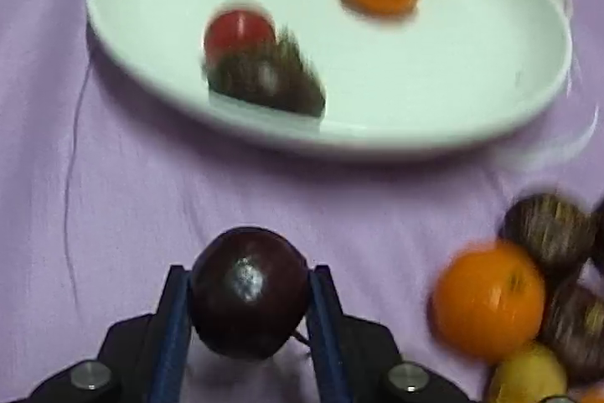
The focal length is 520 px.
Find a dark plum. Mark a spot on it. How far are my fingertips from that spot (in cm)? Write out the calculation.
Where the fingertips would meet: at (245, 282), depth ~ 13.1 cm
Dark plum: at (249, 304), depth ~ 10.4 cm
Ahead = object depth - fingertip depth = 10.4 - 13.1 = -2.7 cm
Right of the fingertips ~ 0.1 cm
Down from the fingertips ~ -0.2 cm
Distance = sqrt(ahead**2 + right**2 + down**2) = sqrt((-2.7)**2 + 0.1**2 + (-0.2)**2) = 2.7 cm
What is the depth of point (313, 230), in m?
0.18
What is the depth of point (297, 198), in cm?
19.2
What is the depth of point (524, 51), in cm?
24.1
